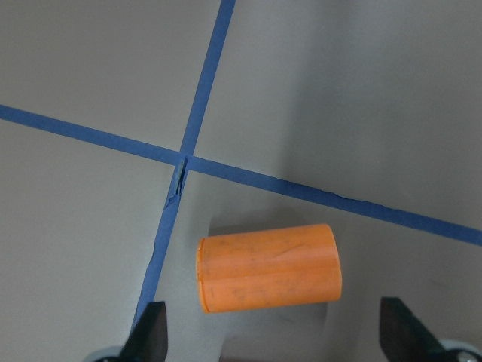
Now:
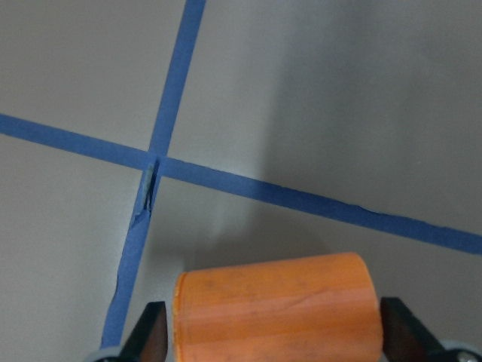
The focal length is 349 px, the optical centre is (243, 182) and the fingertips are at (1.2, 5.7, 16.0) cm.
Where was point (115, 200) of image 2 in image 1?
[154, 187]
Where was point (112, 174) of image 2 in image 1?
[153, 168]
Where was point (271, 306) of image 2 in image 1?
[264, 255]
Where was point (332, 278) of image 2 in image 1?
[307, 238]
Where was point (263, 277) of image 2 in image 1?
[259, 238]
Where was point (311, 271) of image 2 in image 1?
[293, 234]
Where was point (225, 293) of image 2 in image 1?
[233, 247]
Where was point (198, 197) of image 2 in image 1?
[215, 185]
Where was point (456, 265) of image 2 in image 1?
[404, 237]
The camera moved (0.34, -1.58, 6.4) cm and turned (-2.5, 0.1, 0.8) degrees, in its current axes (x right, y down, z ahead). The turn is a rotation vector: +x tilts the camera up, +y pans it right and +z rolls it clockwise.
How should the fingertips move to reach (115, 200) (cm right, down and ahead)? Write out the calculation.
Match in image 1: (154, 187)
Lens distortion: small
Corrected for the turn = (154, 187) rotated by (2.5, -0.1, -0.8) degrees = (153, 173)
Shift in x = 153 − 115 = 38 px
Pixels from centre = 153 − 243 = -90 px
Depth = (focal length × move right − pixels from centre × move ahead) / shift = (349 × 0.34 − (-90) × 6.4) / 38 = (118.66 − (-576)) / 38 = 694.66 / 38 = 18.3 cm
Right of the camera = (x − centre x) × depth / focal length = (115 − 243) × 18.3 / 349 = -6.7 cm
Down from the camera = (y − centre y) × depth / focal length = (200 − 182) × 18.3 / 349 = 0.9 cm
From the fingertips = (right, down, depth) − fingertips = (-6.7, 0.9, 18.3) − (1.2, 5.7, 16.0) = (-7.9, -4.8, 2.3) cm
Between the fingers? no
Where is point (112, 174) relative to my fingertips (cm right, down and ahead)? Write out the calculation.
Match in image 1: (153, 168)
Lens distortion: small
Corrected for the turn = (153, 168) rotated by (2.5, -0.1, -0.8) degrees = (152, 154)
Shift in x = 152 − 112 = 40 px
Pixels from centre = 152 − 243 = -91 px
Depth = (focal length × move right − pixels from centre × move ahead) / shift = (349 × 0.34 − (-91) × 6.4) / 40 = (118.66 − (-582.4)) / 40 = 701.06 / 40 = 17.5 cm
Right of the camera = (x − centre x) × depth / focal length = (112 − 243) × 17.5 / 349 = -6.6 cm
Down from the camera = (y − centre y) × depth / focal length = (174 − 182) × 17.5 / 349 = -0.4 cm
From the fingertips = (right, down, depth) − fingertips = (-6.6, -0.4, 17.5) − (1.2, 5.7, 16.0) = (-7.8, -6.1, 1.5) cm
Between the fingers? no
